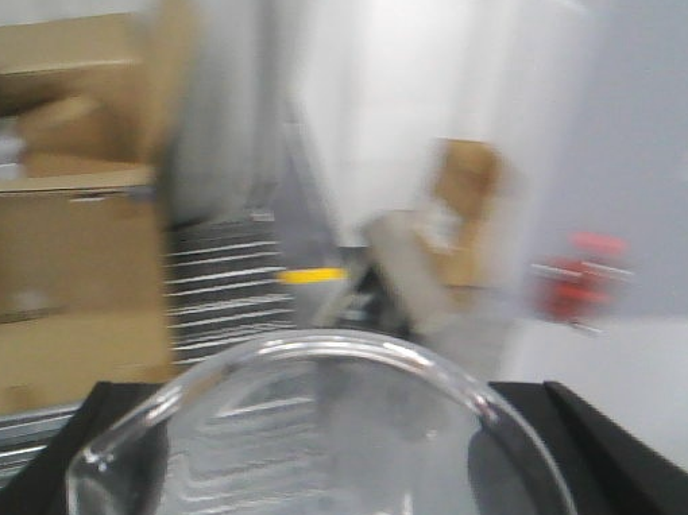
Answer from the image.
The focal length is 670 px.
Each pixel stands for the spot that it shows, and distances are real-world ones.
How far apart, point to point, are the spot at (x=584, y=197) and the spot at (x=15, y=130)? Reply in plain English.
Answer: Best guess: 1.032 m.
From the camera, how far is the spot at (x=267, y=212)? Reply in plain English.
Answer: The depth is 1.647 m.
Which is farther out, the spot at (x=128, y=375) or the spot at (x=252, y=477)? Reply in plain English.
Answer: The spot at (x=128, y=375) is further.
